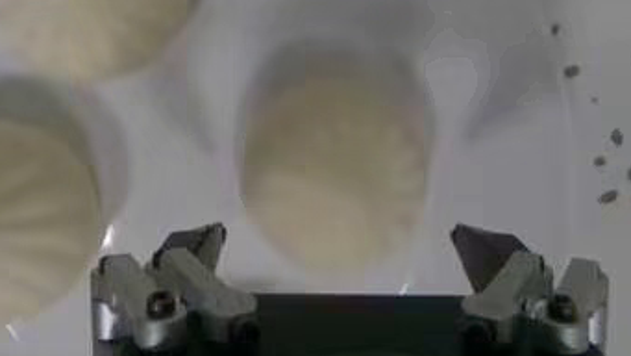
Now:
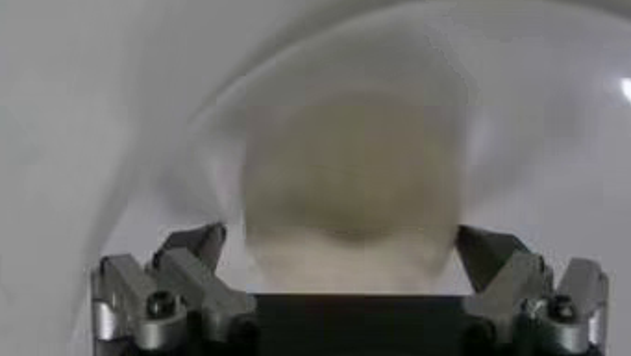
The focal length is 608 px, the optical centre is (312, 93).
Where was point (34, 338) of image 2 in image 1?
out of view
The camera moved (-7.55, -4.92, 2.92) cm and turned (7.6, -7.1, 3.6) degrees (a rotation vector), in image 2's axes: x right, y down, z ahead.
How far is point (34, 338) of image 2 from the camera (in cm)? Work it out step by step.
In image 1: out of view, so can't triangulate
Depth by eye ≈ 24.0 cm
